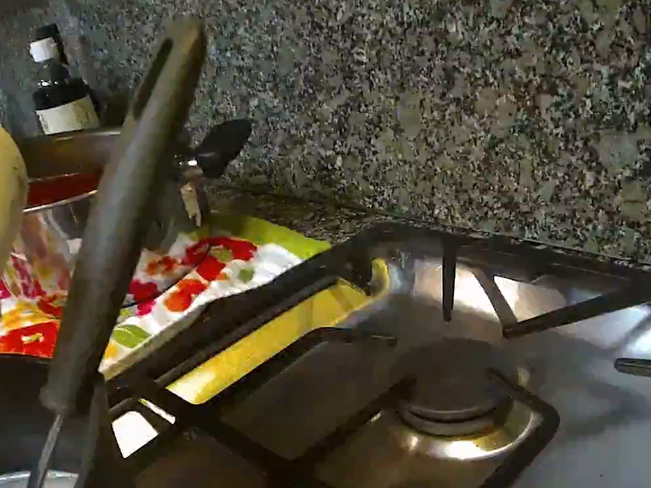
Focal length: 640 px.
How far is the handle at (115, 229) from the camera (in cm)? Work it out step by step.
Actual span ~ 12.3 cm
Edge pixels: (53, 413), (188, 17)
Apparent span = sqrt((188 - 53)**2 + (413 - 17)**2) = 418 px
Distance = focal length * actual span / apparent span = 640 * 12.3 / 418 = 18.8 cm
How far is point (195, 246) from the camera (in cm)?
57.4
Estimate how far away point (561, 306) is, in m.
0.371
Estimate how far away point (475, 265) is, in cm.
42.2
